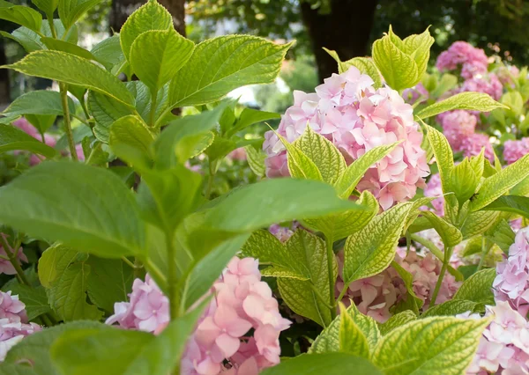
- Tell me the distance between the camera and the large green leaf @ (73, 73). Answer in a sentence.
- Along the camera's viewing axis, the large green leaf @ (73, 73) is 32.3 inches out.
